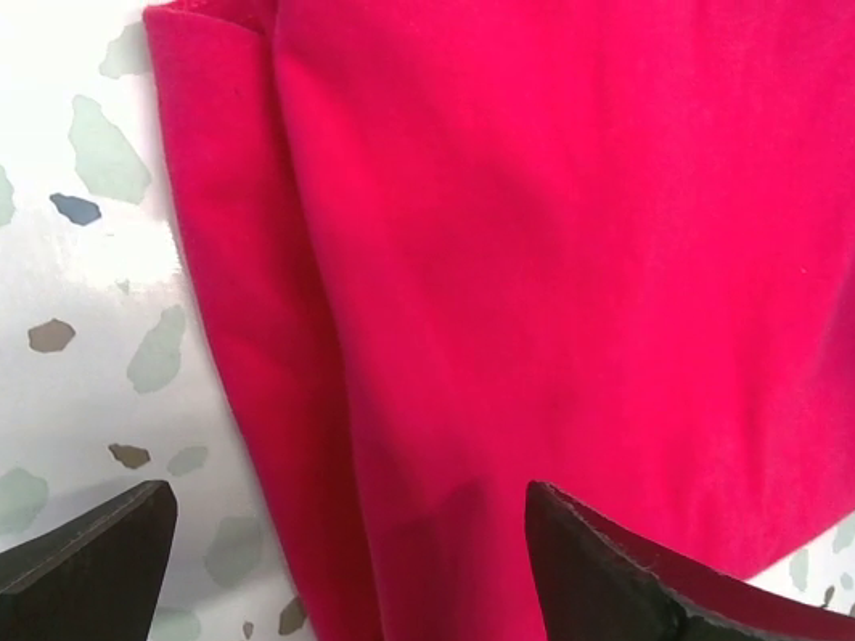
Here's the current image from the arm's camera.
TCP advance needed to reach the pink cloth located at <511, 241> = 58 millimetres
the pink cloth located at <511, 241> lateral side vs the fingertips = right
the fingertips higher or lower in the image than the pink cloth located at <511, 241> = lower
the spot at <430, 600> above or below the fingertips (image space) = below
